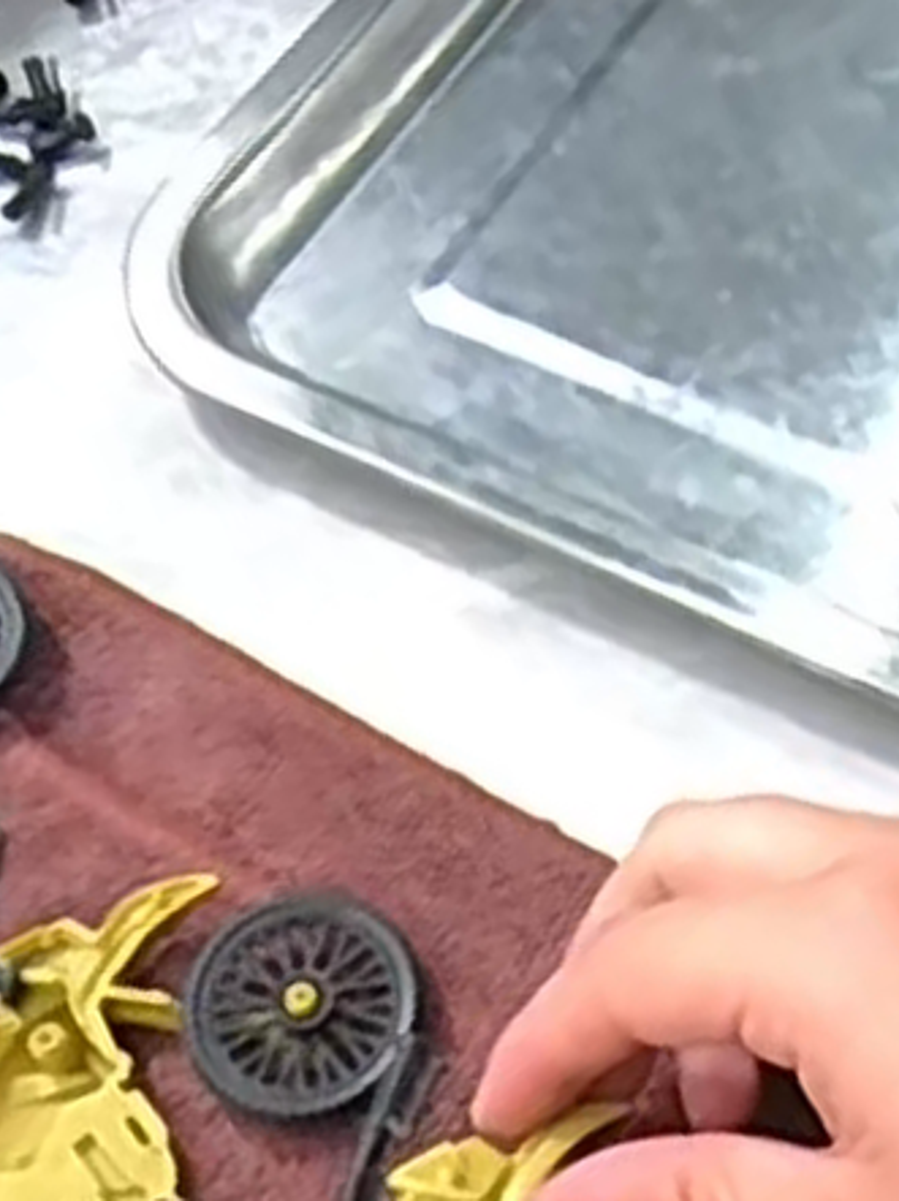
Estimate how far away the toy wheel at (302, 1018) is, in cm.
31.1
